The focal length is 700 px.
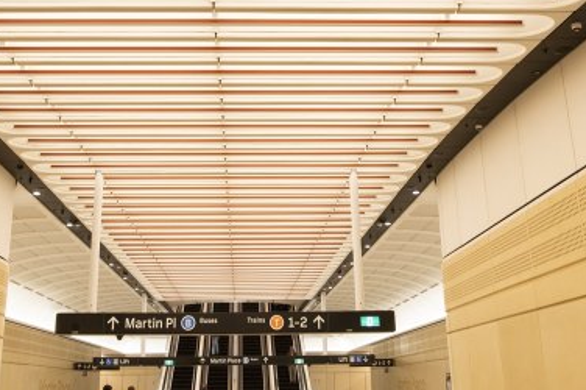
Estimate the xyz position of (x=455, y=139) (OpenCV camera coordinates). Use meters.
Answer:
(2.27, -0.80, 9.83)

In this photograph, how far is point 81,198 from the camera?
1252 cm

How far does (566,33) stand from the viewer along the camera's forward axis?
6683mm

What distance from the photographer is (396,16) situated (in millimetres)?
6464

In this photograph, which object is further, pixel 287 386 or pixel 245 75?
pixel 287 386

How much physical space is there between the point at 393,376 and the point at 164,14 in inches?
852

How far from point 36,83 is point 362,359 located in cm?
1799

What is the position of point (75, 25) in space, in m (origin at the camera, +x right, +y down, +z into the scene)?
(-2.07, -1.61, 6.43)

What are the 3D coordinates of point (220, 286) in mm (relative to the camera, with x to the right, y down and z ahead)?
(-2476, 3023, 23946)

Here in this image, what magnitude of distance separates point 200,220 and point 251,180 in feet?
9.81

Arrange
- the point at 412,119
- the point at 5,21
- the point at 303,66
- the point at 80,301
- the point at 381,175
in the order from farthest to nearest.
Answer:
1. the point at 80,301
2. the point at 381,175
3. the point at 412,119
4. the point at 303,66
5. the point at 5,21

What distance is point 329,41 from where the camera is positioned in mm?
6763

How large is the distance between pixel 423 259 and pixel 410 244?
1.79 m

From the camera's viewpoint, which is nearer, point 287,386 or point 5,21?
point 5,21

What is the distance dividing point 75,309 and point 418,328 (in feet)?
40.1

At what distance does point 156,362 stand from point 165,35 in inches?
660

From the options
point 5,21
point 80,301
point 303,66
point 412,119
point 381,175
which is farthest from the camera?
point 80,301

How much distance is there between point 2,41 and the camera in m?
6.57

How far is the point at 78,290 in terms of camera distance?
75.4 ft

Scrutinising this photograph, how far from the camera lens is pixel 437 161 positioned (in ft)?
35.4

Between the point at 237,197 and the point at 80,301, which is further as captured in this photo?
the point at 80,301

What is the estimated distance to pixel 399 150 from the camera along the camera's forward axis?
1019 cm

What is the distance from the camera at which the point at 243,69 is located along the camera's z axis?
746cm
